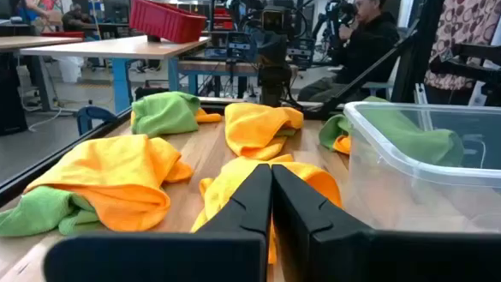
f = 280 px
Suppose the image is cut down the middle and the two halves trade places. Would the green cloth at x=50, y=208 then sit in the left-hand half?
no
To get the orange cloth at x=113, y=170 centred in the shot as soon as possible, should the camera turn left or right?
left
